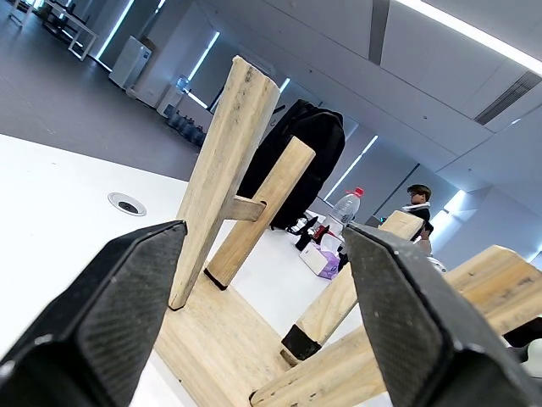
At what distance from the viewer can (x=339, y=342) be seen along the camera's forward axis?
0.639 feet

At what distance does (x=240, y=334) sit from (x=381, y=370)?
0.774 ft

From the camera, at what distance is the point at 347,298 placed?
28.3cm

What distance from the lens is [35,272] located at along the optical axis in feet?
0.707

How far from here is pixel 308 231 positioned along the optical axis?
92.6 centimetres

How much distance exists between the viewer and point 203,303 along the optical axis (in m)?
0.288

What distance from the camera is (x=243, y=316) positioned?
314mm

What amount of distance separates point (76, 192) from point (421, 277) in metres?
0.413

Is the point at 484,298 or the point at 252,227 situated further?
the point at 252,227

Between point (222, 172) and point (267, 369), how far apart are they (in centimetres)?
20.4

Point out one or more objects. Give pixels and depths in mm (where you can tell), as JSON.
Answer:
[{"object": "bottle", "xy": [346, 206], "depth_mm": 968}, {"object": "round cable port", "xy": [128, 204]}]

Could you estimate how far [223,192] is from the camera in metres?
0.201

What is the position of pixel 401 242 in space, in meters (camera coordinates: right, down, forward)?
(0.037, 0.007, 0.073)

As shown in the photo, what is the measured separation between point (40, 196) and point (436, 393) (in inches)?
15.19

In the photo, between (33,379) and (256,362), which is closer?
(33,379)

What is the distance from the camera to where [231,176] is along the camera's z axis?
0.642 ft

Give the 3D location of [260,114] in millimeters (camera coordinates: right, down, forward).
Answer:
(-7, -71, 179)

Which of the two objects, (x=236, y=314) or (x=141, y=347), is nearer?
(x=141, y=347)
